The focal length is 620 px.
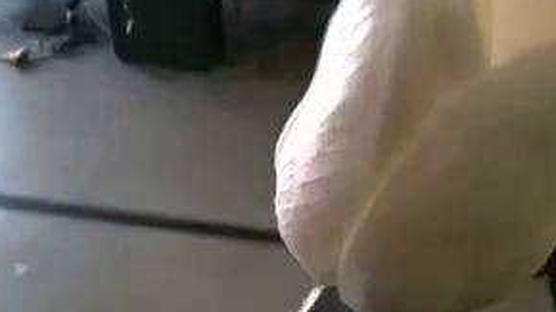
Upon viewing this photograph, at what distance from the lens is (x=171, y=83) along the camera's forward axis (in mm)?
2903

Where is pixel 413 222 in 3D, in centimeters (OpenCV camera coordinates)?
(1.7, 0.9, 7.7)

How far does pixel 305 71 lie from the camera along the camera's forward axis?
3034 millimetres

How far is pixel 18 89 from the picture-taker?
2820 millimetres

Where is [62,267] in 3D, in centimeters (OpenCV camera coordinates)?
(-64.6, 33.9, 191.3)

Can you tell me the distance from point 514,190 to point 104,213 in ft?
7.08

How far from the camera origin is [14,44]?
3149mm

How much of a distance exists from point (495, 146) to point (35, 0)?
3.67 m

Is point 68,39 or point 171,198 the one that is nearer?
point 171,198

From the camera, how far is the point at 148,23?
298.0cm

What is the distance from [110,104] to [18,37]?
0.83 m

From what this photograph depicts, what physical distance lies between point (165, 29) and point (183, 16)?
0.11 metres

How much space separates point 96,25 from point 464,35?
11.307 ft

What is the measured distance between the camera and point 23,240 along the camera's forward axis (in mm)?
2010

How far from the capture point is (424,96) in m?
0.08

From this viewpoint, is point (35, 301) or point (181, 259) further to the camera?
point (181, 259)

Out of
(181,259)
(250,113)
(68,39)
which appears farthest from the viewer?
(68,39)

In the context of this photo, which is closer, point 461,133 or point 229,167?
point 461,133

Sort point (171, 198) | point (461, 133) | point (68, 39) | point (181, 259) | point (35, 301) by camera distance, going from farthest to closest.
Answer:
point (68, 39) > point (171, 198) > point (181, 259) > point (35, 301) > point (461, 133)

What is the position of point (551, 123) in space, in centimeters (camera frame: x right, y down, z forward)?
(3.3, -0.4, 7.3)

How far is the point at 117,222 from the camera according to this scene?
6.857 feet

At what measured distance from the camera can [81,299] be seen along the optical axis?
180.1cm

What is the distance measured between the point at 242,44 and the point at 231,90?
1.572 feet
